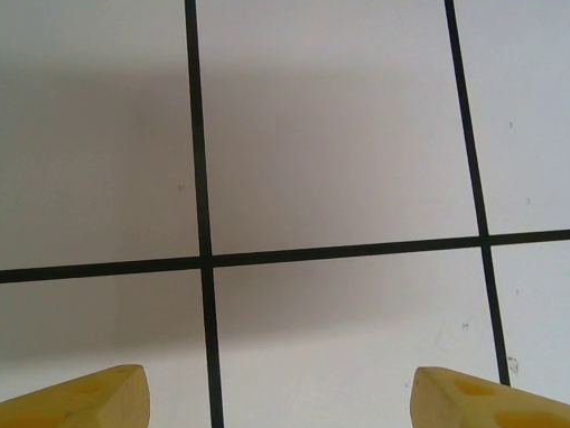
How far do you reckon the point at x=568, y=343 is from the point at x=447, y=271 in cm? Digits only.
Answer: 5.3
depth of the point at x=447, y=271
In cm, please. Digits only.
Answer: 15.7
Estimate depth: the point at x=484, y=38. In cm, please. Digits only.
Answer: 17.6
Find the depth of the point at x=476, y=174. In cm, please. Digits only.
Answer: 16.5
Depth to the point at x=55, y=91, please. In cm, please. Digits only.
Answer: 14.2
